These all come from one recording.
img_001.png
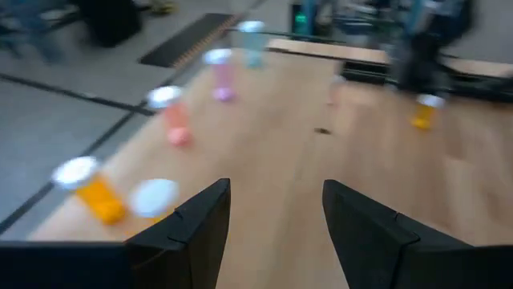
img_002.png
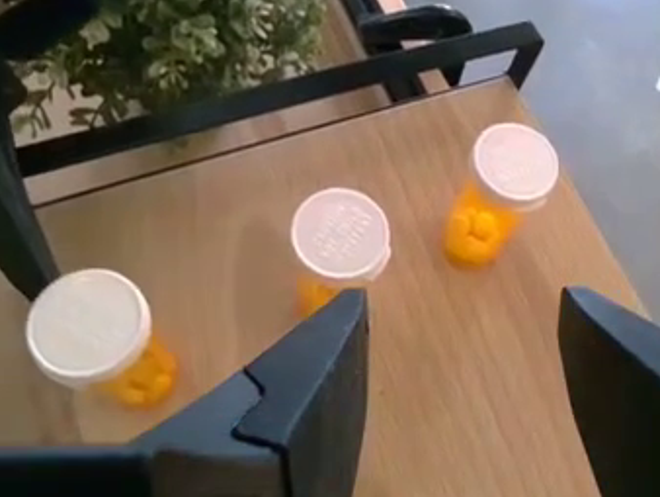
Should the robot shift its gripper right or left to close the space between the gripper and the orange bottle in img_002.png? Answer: right
